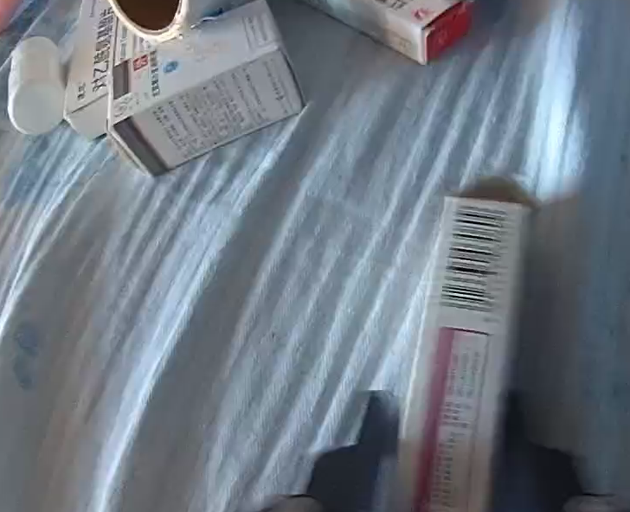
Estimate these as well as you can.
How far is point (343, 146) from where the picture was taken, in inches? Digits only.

6.3

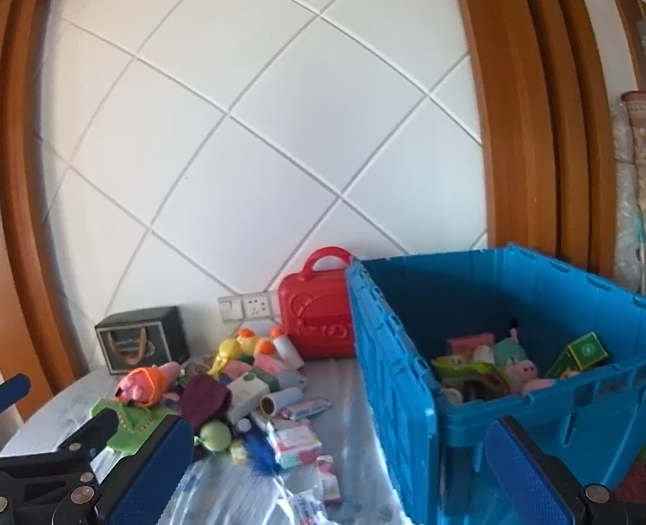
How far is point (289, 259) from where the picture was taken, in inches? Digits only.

41.7

